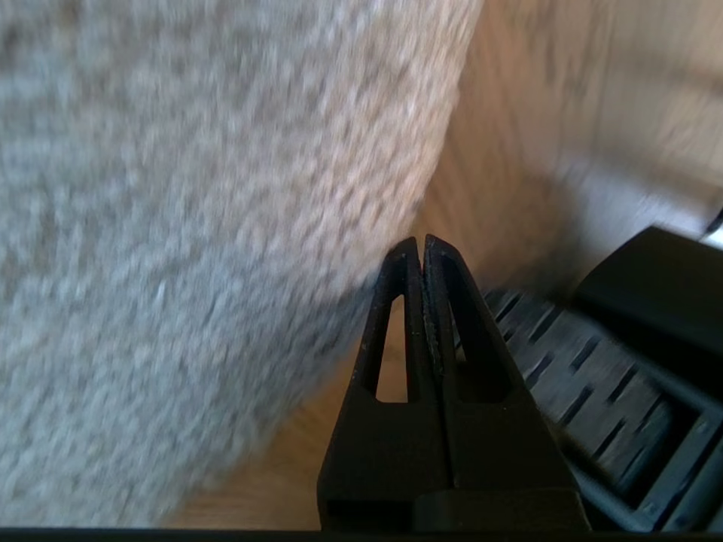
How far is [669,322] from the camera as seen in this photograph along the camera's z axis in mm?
316

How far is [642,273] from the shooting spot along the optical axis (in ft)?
1.186

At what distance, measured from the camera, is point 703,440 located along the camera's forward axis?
0.231 metres

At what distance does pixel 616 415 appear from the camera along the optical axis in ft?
0.776

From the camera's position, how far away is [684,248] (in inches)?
15.29

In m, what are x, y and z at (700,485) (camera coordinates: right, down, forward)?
(0.158, 0.100, 0.219)

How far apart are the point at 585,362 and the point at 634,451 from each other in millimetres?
47

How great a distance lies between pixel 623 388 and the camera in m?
0.242

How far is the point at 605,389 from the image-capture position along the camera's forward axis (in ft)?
0.791

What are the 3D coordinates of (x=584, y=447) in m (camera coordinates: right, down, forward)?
(0.108, 0.086, 0.231)

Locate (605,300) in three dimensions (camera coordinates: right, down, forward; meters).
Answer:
(0.176, 0.021, 0.345)

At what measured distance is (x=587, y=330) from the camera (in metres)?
0.255

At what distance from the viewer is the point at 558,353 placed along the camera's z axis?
24.9 centimetres
